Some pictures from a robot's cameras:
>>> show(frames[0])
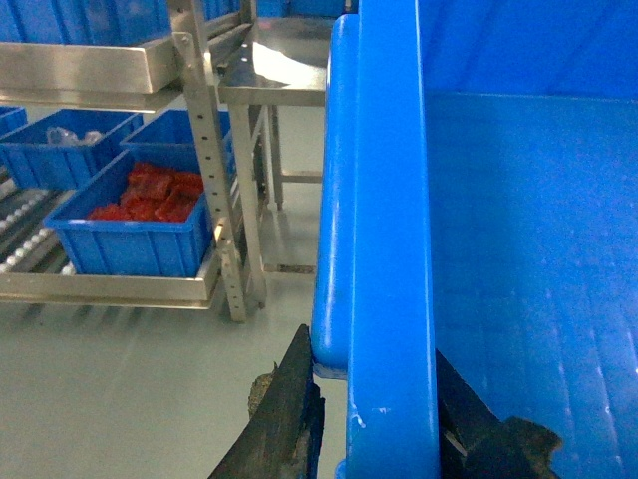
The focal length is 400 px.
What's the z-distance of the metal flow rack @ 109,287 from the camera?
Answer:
40.0 inches
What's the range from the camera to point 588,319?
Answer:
9.1 inches
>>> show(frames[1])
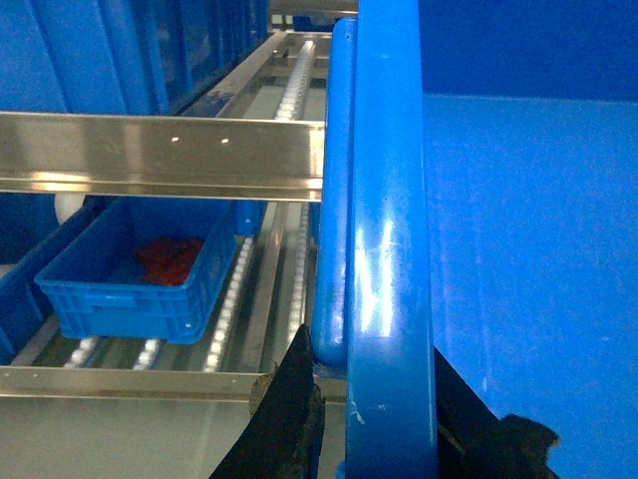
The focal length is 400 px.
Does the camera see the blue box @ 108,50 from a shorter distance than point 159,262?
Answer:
yep
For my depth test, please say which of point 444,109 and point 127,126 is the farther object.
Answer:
point 127,126
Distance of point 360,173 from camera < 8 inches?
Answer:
yep
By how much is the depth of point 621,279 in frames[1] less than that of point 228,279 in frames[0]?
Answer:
36.2 inches
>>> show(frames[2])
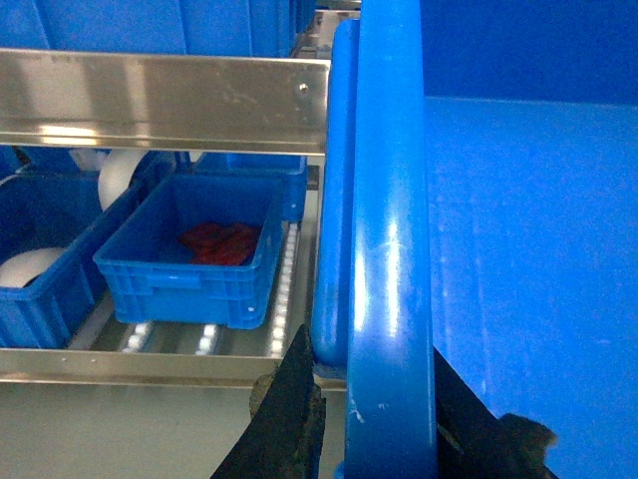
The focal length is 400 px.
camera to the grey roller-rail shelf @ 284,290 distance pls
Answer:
37.7 inches
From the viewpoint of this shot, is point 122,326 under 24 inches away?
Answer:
nope
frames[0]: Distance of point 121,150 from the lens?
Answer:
56.2 inches
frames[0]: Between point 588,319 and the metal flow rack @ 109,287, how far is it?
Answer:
41.6 inches
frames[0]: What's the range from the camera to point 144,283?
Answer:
39.9 inches
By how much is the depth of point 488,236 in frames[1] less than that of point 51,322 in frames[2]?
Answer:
19.9 inches
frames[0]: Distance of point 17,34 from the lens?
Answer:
24.6 inches
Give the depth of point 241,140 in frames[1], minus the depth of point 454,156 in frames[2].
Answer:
7.7 inches
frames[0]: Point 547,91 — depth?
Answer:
11.3 inches
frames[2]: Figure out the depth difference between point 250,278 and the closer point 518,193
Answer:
20.1 inches
